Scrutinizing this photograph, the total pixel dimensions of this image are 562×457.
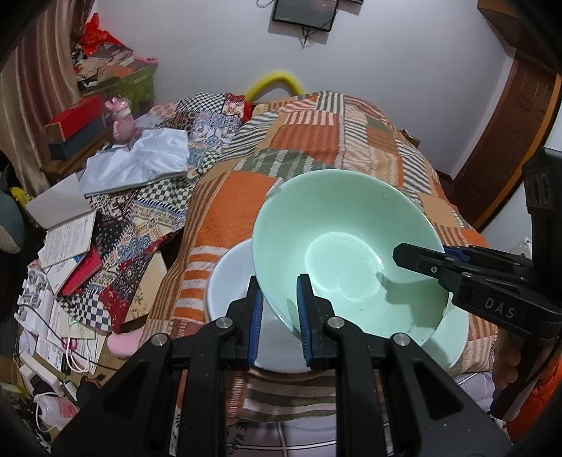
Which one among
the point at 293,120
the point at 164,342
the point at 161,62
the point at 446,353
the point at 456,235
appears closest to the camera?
the point at 164,342

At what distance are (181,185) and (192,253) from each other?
0.389m

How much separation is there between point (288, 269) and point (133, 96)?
1.554m

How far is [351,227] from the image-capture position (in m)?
0.185

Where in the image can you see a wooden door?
[520,123]

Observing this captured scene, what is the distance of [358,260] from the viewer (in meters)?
0.176

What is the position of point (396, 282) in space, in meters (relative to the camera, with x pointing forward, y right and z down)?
(0.158, 0.096, 0.047)

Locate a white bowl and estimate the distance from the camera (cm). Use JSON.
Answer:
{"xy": [228, 281], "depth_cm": 18.5}

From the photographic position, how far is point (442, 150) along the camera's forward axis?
67.87 inches

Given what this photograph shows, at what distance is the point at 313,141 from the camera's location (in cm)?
51.1

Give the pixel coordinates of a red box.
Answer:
[74, 116]

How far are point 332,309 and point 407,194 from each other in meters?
0.451

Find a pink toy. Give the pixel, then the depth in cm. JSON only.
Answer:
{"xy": [123, 120], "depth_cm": 64.0}

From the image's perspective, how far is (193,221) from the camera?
33.8 cm

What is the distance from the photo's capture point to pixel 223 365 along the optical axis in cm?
6.3

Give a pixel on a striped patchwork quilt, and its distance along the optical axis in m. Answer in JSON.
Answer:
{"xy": [316, 141], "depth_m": 0.514}

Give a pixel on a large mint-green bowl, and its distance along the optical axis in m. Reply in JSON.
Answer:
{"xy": [348, 253], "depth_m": 0.177}

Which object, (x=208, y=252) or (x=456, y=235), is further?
(x=456, y=235)

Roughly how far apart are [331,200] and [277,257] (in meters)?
0.070

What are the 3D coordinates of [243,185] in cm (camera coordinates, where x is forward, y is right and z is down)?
(36.9, -6.7, -7.3)

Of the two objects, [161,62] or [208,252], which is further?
[161,62]

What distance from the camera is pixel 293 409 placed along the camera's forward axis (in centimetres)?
15.4

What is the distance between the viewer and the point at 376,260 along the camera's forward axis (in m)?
0.176
